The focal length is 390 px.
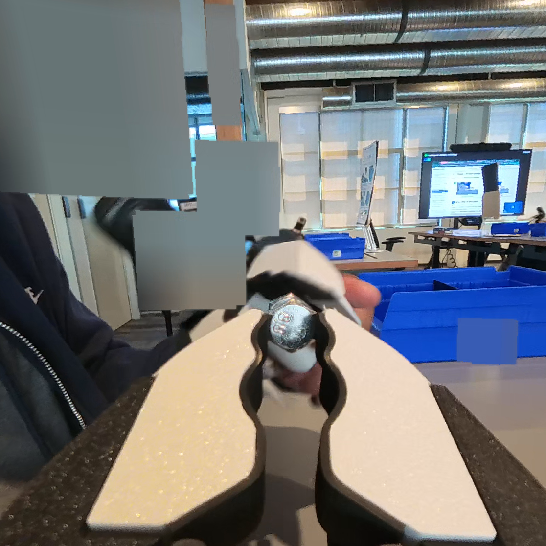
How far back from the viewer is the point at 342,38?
4.611 metres

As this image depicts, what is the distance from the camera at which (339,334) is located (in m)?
0.110

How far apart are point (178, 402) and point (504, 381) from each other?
483mm

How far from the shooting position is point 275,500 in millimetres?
267

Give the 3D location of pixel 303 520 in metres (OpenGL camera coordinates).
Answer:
(0.022, -0.170, -0.244)

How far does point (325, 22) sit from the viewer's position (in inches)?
174.44

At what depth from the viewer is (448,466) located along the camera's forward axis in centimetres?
6.8

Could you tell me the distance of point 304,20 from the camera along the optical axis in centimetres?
440.7

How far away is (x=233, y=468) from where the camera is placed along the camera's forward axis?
6.8cm

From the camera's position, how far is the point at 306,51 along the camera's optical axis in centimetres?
518.7

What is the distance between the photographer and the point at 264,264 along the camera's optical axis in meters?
0.215

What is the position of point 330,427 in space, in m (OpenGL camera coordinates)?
(0.012, -0.033, -0.077)

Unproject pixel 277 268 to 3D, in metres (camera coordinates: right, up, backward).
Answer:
(0.003, 0.000, -0.193)
